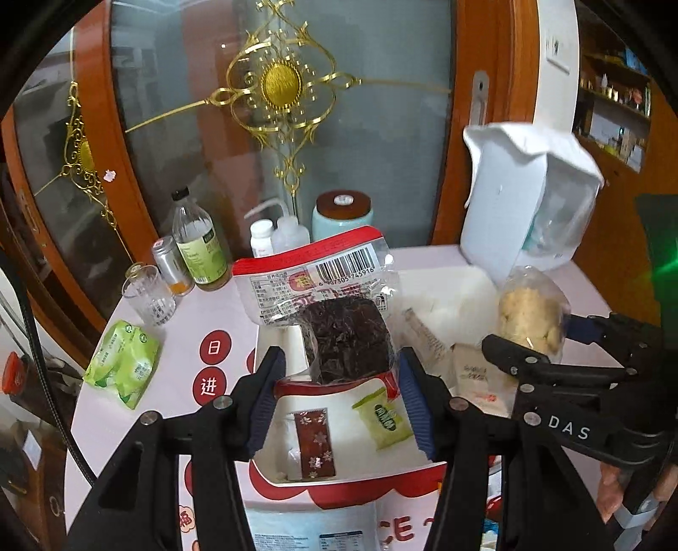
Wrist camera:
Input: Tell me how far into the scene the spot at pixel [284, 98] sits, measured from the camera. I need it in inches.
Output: 13in
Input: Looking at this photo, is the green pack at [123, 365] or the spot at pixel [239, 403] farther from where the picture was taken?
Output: the green pack at [123, 365]
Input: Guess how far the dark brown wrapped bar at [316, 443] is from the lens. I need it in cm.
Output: 25cm
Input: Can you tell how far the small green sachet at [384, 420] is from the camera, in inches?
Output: 11in
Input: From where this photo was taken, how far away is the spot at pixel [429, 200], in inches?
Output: 20in
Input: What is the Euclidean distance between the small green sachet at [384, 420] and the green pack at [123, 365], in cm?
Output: 39cm
